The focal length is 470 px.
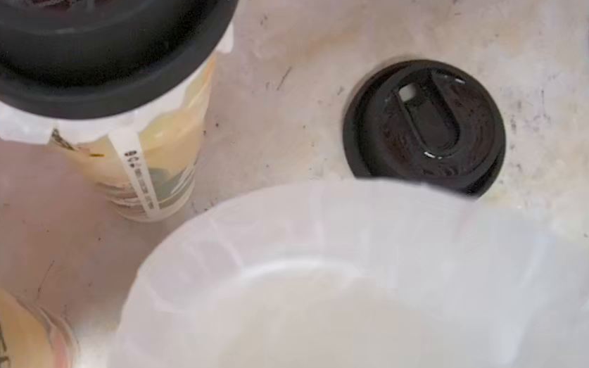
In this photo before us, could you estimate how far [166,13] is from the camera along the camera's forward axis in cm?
10.8

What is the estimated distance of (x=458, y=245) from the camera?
10.9 centimetres

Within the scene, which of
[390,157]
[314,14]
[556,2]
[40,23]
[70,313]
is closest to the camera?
[40,23]

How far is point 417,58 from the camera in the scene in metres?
0.340

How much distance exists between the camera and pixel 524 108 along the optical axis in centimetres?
34.2

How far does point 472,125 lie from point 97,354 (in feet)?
0.809

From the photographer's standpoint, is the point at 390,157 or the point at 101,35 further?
the point at 390,157

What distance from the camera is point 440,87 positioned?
0.313 metres

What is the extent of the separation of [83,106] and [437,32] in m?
0.284

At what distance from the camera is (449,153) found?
0.306m

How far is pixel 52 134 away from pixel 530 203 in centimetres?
28.4

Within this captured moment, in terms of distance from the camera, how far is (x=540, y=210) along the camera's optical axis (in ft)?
1.061

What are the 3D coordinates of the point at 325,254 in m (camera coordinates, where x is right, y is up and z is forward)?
(0.006, -0.014, 0.105)

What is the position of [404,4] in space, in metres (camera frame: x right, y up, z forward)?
(0.064, 0.106, 0.350)

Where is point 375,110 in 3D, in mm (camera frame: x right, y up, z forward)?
(42, 38, 303)

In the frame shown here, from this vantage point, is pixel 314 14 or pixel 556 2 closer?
pixel 314 14

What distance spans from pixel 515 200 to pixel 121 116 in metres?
0.266

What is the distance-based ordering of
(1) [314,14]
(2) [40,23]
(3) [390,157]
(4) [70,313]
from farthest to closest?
(1) [314,14], (3) [390,157], (4) [70,313], (2) [40,23]

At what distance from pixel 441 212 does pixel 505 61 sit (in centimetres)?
26.9

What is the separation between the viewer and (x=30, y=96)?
0.103m

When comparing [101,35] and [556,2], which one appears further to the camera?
[556,2]

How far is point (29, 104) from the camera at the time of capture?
10.5 cm

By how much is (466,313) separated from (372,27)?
25.8 cm
